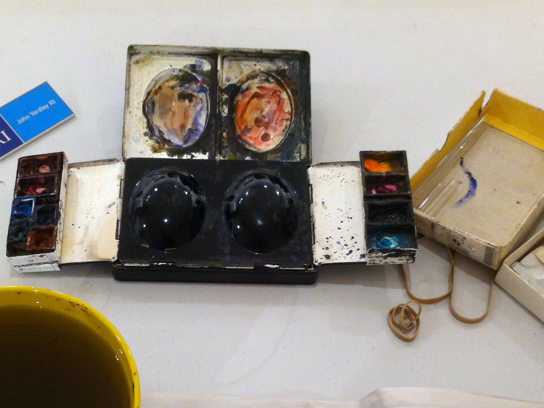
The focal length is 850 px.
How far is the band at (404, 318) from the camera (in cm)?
61.2
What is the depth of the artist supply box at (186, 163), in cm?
66.6
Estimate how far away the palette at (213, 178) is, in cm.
66.6
